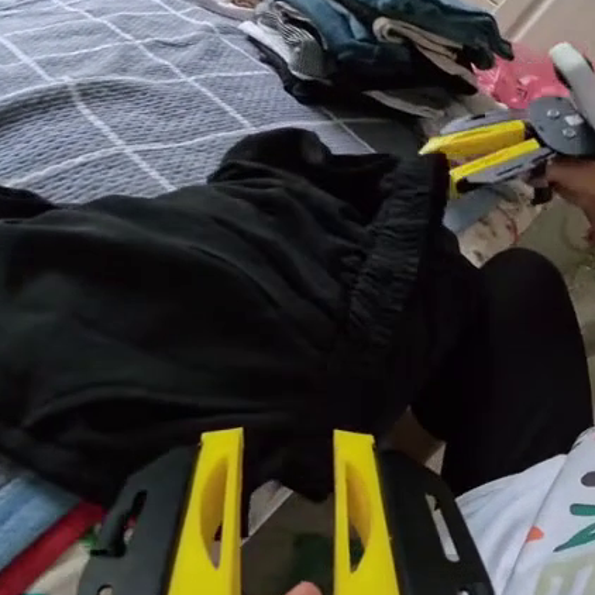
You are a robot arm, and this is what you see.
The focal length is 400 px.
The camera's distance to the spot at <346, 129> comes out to 66 cm.
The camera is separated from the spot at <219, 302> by 25 cm.
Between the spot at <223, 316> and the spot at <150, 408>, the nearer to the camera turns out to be the spot at <150, 408>.
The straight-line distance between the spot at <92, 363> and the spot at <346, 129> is 59 cm.
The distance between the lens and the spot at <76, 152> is 38 cm.
